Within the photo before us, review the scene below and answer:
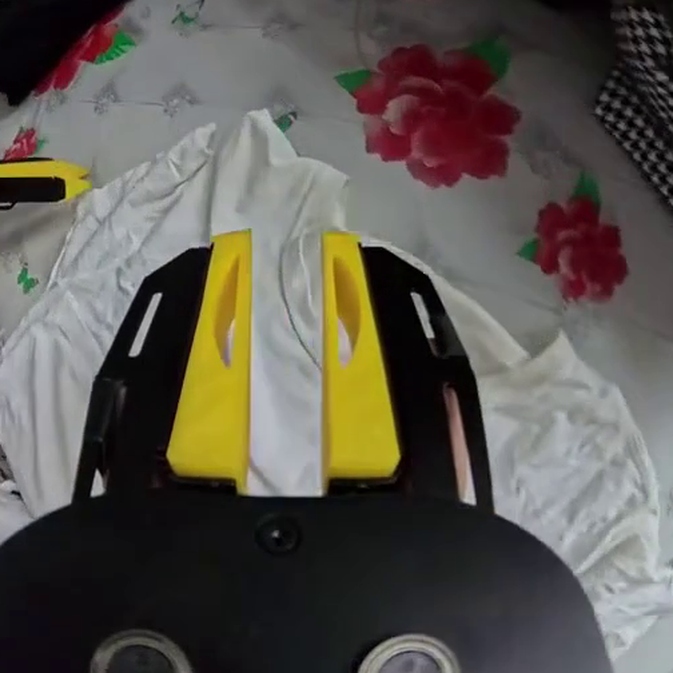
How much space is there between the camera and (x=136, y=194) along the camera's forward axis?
30.6cm

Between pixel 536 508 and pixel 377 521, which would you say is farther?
pixel 536 508

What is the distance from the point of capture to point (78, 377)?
0.302 m

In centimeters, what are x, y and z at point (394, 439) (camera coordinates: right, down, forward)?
(1.1, 2.0, 7.1)

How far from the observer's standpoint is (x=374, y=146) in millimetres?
275

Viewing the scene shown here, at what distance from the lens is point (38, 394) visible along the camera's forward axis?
310mm

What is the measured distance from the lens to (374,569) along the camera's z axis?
0.165 feet

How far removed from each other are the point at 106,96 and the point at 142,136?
0.105 metres

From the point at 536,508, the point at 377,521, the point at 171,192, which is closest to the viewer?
the point at 377,521

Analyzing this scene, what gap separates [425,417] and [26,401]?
421 mm

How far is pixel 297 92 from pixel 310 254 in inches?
6.13

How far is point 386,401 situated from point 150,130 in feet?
1.232

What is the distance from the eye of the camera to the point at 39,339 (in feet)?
1.033

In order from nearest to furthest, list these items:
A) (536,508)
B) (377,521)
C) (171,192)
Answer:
(377,521) < (536,508) < (171,192)

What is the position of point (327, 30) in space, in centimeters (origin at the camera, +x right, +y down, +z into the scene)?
(0.4, -29.3, 28.5)

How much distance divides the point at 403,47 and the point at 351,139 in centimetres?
11.2

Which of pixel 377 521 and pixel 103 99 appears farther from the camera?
pixel 103 99

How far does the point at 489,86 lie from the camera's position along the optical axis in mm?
262

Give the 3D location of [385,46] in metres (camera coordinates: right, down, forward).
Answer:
(0.057, -0.259, 0.276)

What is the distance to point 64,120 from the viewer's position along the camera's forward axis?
331 mm

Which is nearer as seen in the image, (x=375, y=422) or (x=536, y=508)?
(x=375, y=422)

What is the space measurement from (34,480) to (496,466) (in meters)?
0.428

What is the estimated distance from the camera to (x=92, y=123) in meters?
0.322
